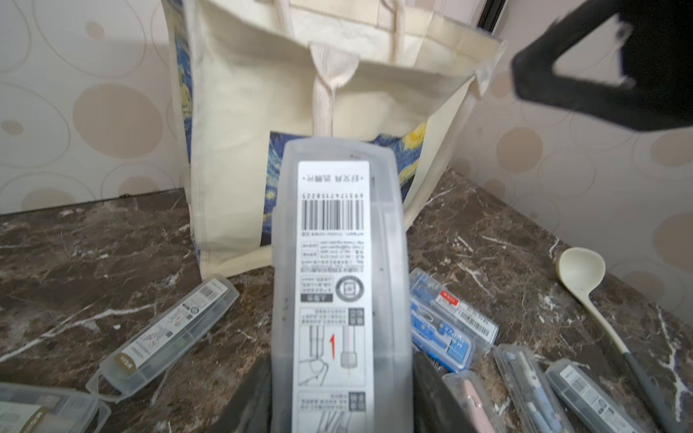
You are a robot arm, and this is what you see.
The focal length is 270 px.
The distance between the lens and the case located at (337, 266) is 84mm.
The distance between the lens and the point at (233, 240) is 290mm.
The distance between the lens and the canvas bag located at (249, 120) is 208mm.
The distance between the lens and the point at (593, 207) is 587mm.
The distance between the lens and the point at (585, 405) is 297mm.
